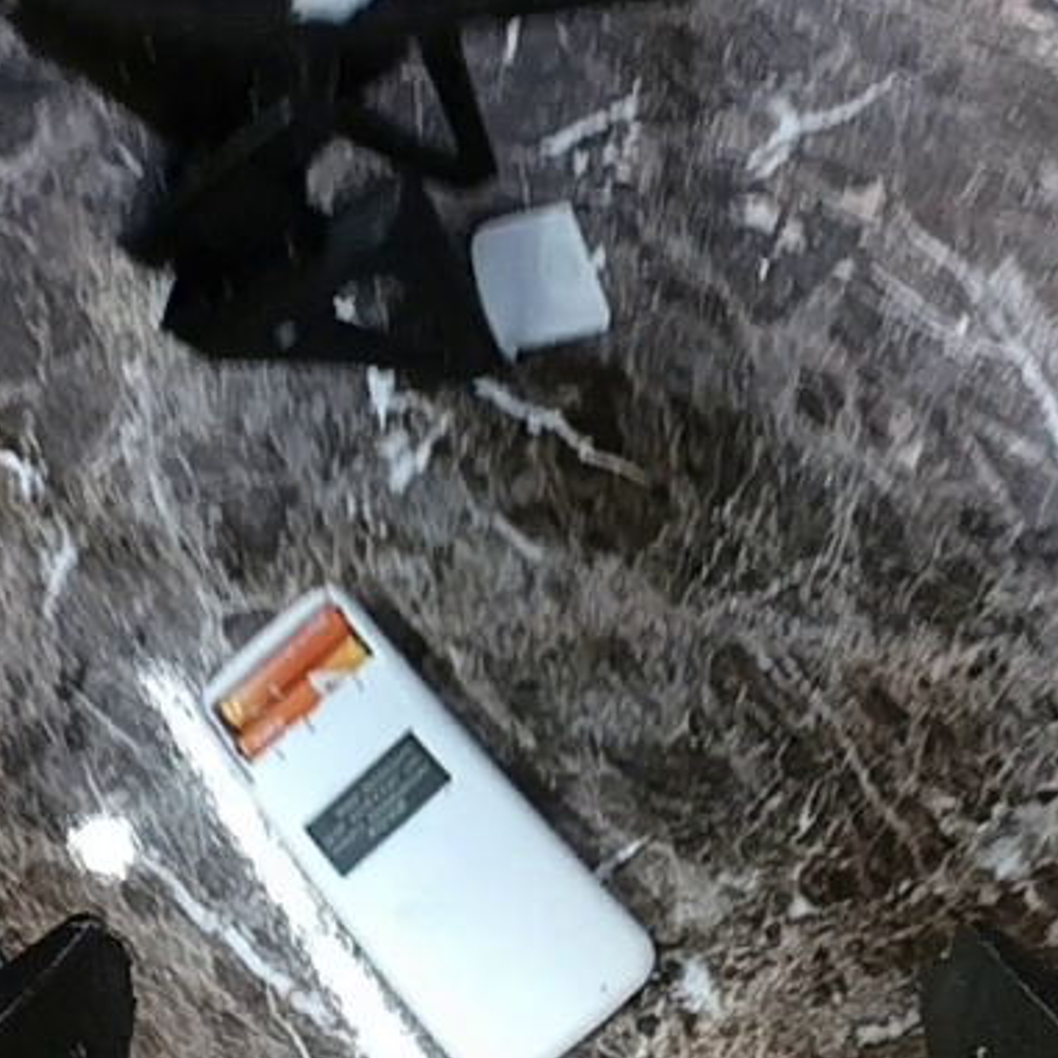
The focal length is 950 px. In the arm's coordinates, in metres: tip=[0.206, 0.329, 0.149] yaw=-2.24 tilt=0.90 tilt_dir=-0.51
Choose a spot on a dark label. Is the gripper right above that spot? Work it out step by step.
Dark label: pixel (392, 792)
Going straight down, the gripper lands at: (636, 955)
Error right in the picture ≈ -0.057 m
Error up in the picture ≈ 0.039 m
Picture right, in the arm's axes = (cos(yaw), sin(yaw)) = (cos(-2.24), sin(-2.24)) = (-0.620, -0.784)
Picture up, in the arm's axes = (-sin(yaw), cos(yaw)) = (0.784, -0.620)
Move = error right · picture right + error up · picture up = -0.057 · (-0.620, -0.784) + 0.039 · (0.784, -0.620) = (0.066, 0.021) m
Target = tip + move = (0.206, 0.329) + (0.066, 0.021) = (0.272, 0.350) m
Length of the move = √(0.066² + 0.021²) = 0.069 m
Lined up (within 0.02 m)? 0.069 ≥ 0.02, so no
